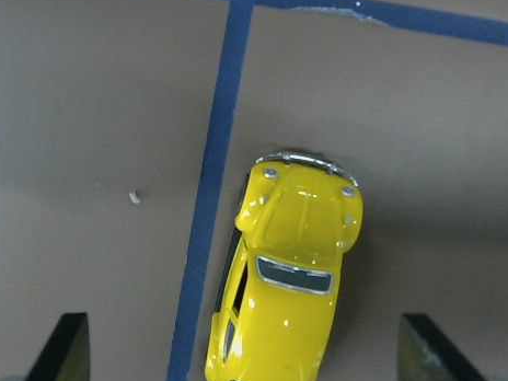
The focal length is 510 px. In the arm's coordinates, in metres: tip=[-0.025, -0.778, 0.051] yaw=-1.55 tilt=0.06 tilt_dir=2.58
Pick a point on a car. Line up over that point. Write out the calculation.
Car: at (301, 204)
Where the gripper would land: (237, 290)
Offset right in the image ≈ 0.023 m
Offset up in the image ≈ 0.033 m
Image right, in the arm's axes = (cos(yaw), sin(yaw)) = (cos(-1.55), sin(-1.55)) = (0.021, -1.000)
Image up, in the arm's axes = (-sin(yaw), cos(yaw)) = (1.000, 0.021)
Move = offset right × image right + offset up × image up = 0.023 × (0.021, -1.000) + 0.033 × (1.000, 0.021) = (0.033, -0.022) m
Goal = tip + move = (-0.025, -0.778) + (0.033, -0.022) = (0.008, -0.800) m
Length of the move = √(0.033² + (-0.022)²) = 0.040 m
Lined up already (within 0.02 m)? 0.040 ≥ 0.02, so no
